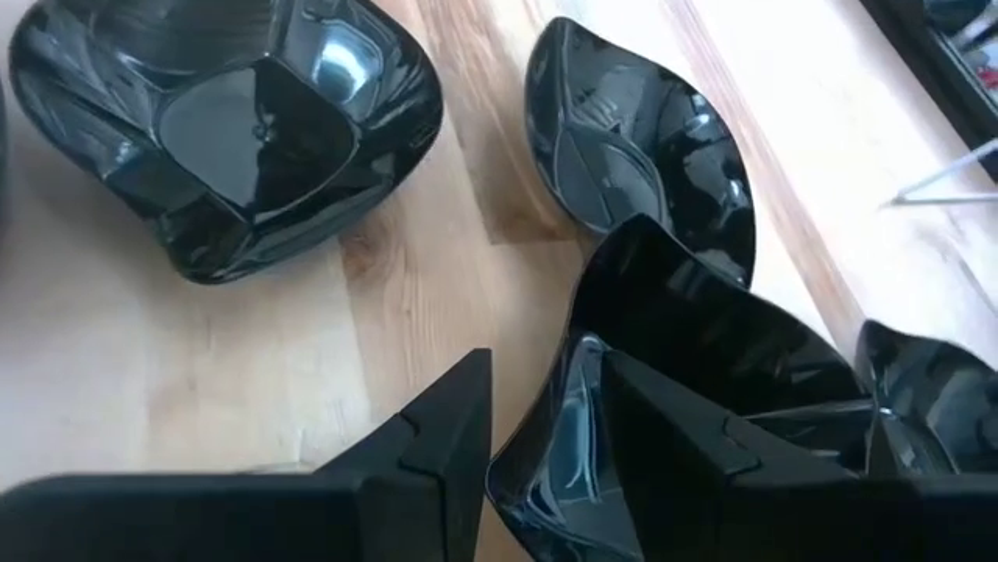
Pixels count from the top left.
Prompt: Robot: what's my move to the glossy black plate at pixel (x=247, y=110) in my own frame, on all axes? Answer in centimetres.
Response: 6.9 cm left, 5.2 cm up and 2.9 cm forward.

